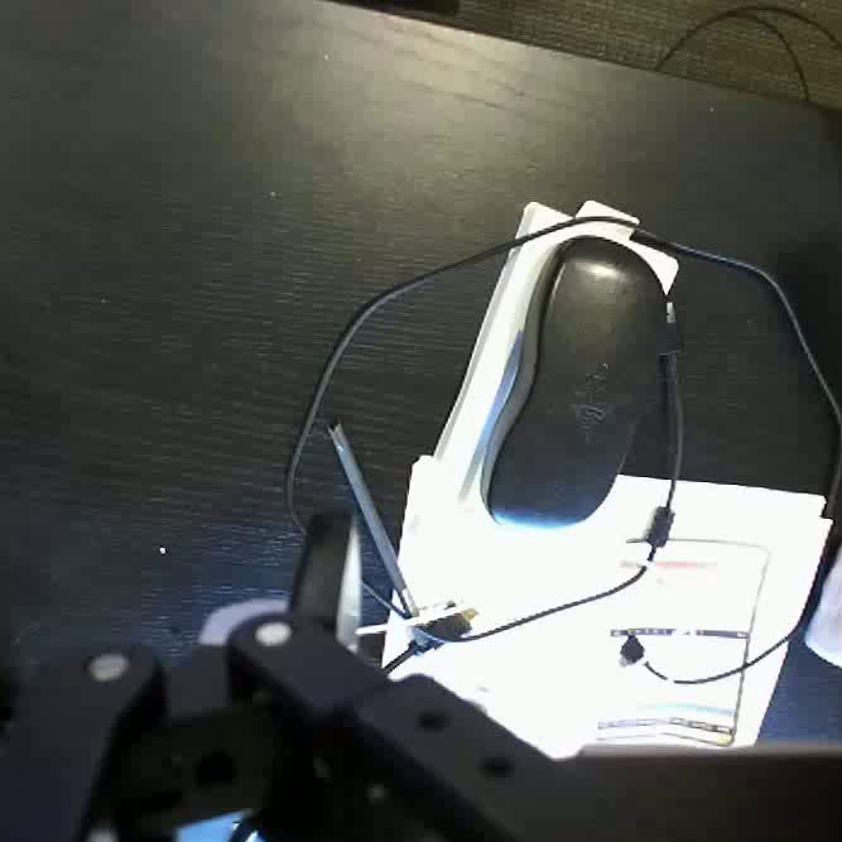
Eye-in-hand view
**Question:** If the camera turned away from the black case @ (586, 380) by mistake, from which edge of the view would the black case @ (586, 380) leave, left or right?
A. left
B. right
**Answer:** B. right

**Question:** If this photo were printed on thin paper, held up to a light and viewed from the back, on which side would the papers @ (699, 593) be: right or left?
A. right
B. left
**Answer:** B. left

**Question:** Which way should the gripper drift, left or right, to steer clear of the papers @ (699, 593)?
A. left
B. right
**Answer:** A. left

